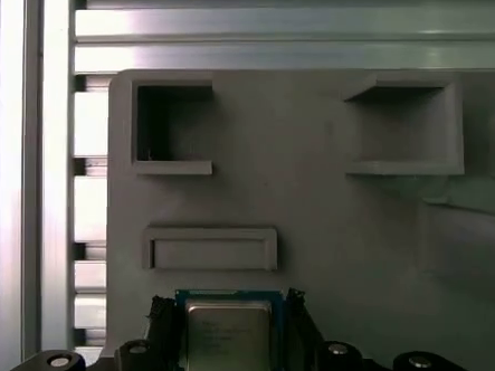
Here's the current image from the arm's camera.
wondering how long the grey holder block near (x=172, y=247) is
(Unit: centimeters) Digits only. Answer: 5.7
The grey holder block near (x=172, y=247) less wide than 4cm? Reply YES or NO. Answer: YES
